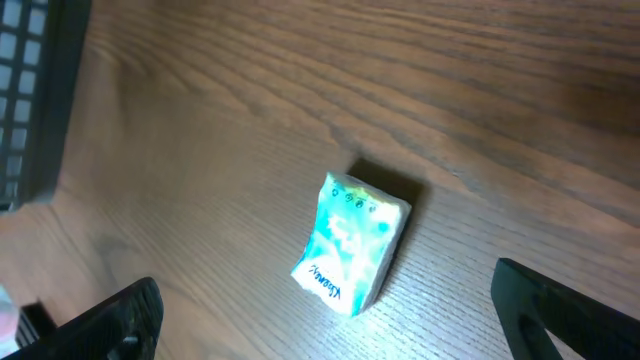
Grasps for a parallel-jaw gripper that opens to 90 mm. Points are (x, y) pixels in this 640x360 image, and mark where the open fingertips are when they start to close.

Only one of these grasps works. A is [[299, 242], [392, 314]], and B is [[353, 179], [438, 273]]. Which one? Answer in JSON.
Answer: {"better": "A", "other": "finger_hits_object"}

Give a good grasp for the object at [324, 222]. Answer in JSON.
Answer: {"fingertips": [[313, 218], [410, 271]]}

